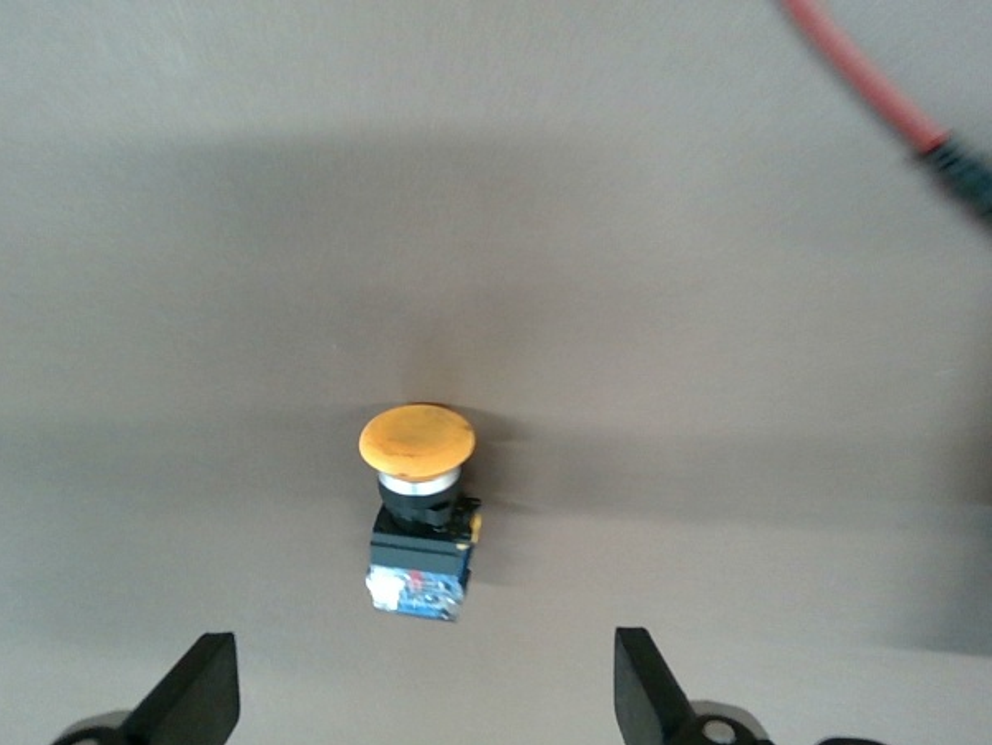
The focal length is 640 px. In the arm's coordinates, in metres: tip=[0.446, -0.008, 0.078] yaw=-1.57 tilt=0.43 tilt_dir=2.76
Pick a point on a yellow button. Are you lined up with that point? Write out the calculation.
Yellow button: at (416, 440)
Where the gripper would land: (479, 460)
Gap right in the picture: about -0.018 m
Gap up in the picture: about 0.021 m
Picture right, in the arm's axes = (cos(yaw), sin(yaw)) = (cos(-1.57), sin(-1.57)) = (0.001, -1.000)
Picture up, in the arm's axes = (-sin(yaw), cos(yaw)) = (1.000, 0.001)
Move = gap right * picture right + gap up * picture up = -0.018 * (0.001, -1.000) + 0.021 * (1.000, 0.001) = (0.021, 0.018) m
New position = tip + move = (0.446, -0.008) + (0.021, 0.018) = (0.467, 0.010) m
Distance to move = sqrt(0.021^2 + 0.018^2) = 0.028 m
Lined up (within 0.02 m)? 0.028 >= 0.02, so no
